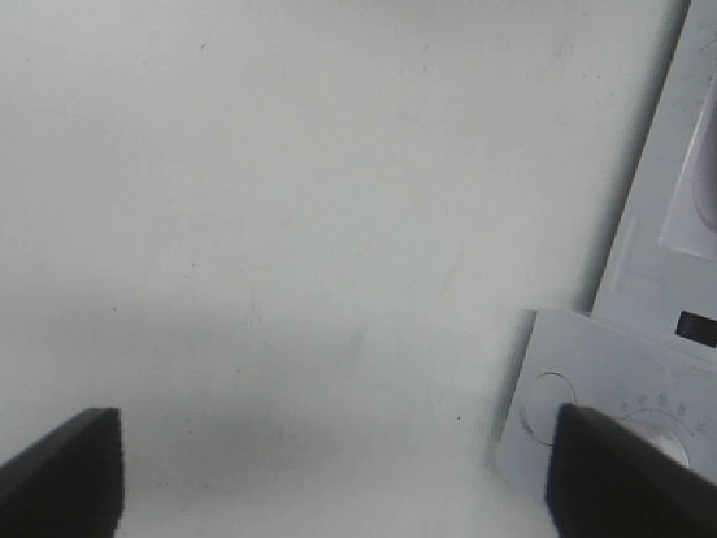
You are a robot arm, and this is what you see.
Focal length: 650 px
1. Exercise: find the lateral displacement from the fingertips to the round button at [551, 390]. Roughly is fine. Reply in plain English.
Relative to the jaws, the side-to-side position of the round button at [551, 390] is 0.11 m right.
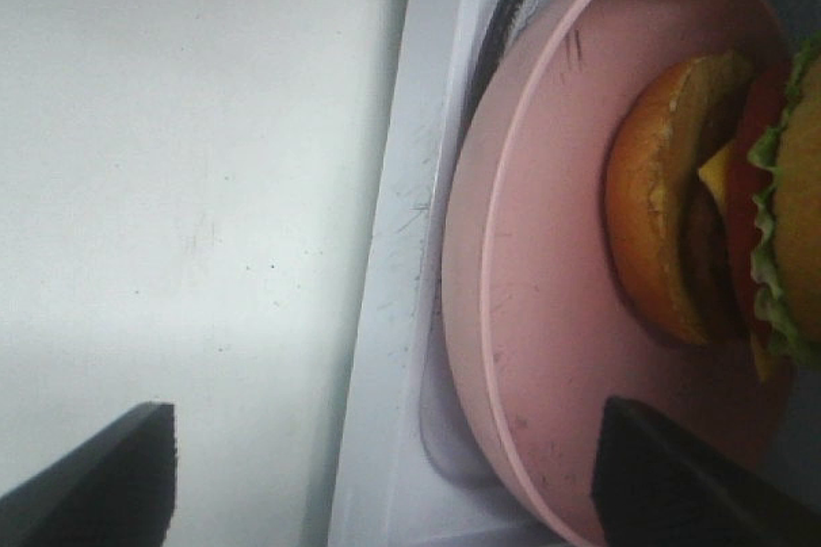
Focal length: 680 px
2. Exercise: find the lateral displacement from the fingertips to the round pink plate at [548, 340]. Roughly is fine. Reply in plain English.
Relative to the jaws, the side-to-side position of the round pink plate is 0.06 m right.
